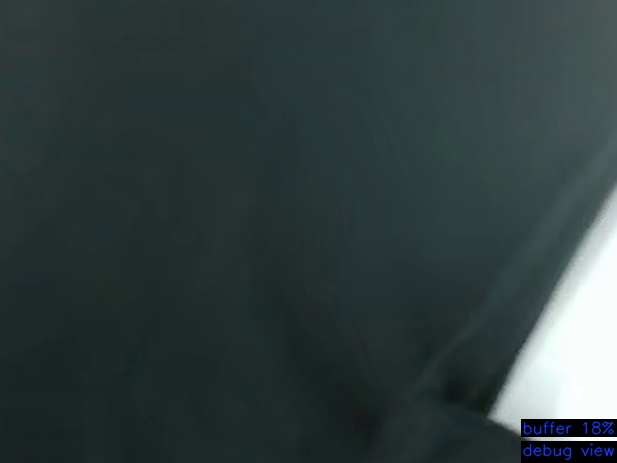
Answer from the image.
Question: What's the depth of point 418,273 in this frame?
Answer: 29.5 centimeters or so.

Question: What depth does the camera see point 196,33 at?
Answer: Depth: 35.5 centimeters.

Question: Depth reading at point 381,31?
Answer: Looks like 33.6 centimeters.

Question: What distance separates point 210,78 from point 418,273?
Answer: Roughly 9.9 centimeters in a straight line.

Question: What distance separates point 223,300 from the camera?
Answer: It's about 30.7 centimeters away.

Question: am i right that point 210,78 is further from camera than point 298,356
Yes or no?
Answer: yes

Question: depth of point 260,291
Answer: Estimated at 30.5 centimeters.

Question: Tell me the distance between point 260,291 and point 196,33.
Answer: roughly 9.7 centimeters

